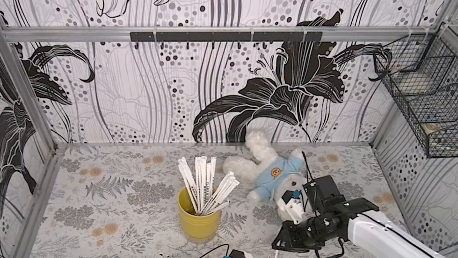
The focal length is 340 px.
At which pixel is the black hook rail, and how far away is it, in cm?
(134, 36), 92.0 cm
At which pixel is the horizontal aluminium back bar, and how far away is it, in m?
(218, 33), 0.949 m
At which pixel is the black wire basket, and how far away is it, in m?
(451, 96), 0.905 m
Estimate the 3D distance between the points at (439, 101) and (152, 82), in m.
0.818
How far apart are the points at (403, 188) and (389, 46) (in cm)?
46.3
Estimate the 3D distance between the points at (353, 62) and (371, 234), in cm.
67.0
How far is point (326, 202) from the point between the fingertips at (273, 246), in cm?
21.6
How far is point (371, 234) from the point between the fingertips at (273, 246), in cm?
31.7
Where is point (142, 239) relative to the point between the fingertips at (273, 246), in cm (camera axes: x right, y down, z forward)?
-35.4, 0.7, 13.7
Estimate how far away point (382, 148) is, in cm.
124.7
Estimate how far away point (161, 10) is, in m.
0.913
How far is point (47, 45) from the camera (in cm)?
98.4
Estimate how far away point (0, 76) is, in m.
0.966
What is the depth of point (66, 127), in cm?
121.6
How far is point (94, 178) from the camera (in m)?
1.157
